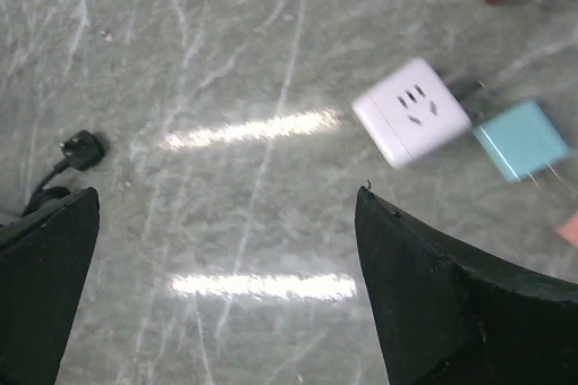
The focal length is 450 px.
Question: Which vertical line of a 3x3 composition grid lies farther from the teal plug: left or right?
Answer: left

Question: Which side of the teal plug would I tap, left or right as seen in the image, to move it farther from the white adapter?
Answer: left

